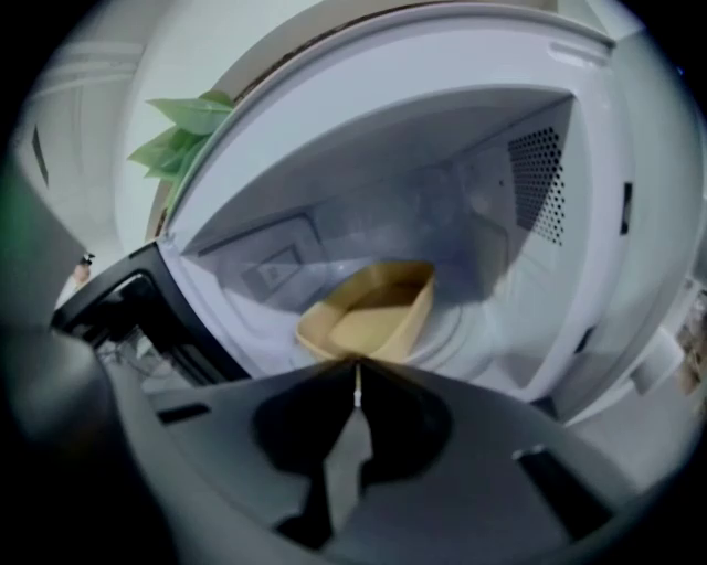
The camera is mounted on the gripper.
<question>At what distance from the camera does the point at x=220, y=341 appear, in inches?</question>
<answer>Roughly 6 in.</answer>
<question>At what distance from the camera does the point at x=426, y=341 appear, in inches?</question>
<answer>Roughly 6 in.</answer>
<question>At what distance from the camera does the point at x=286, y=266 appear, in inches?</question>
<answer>Roughly 12 in.</answer>
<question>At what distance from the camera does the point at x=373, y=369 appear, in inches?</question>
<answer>Roughly 4 in.</answer>
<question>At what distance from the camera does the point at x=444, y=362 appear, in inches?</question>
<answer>Roughly 5 in.</answer>
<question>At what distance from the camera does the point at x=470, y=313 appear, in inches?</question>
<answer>Roughly 7 in.</answer>
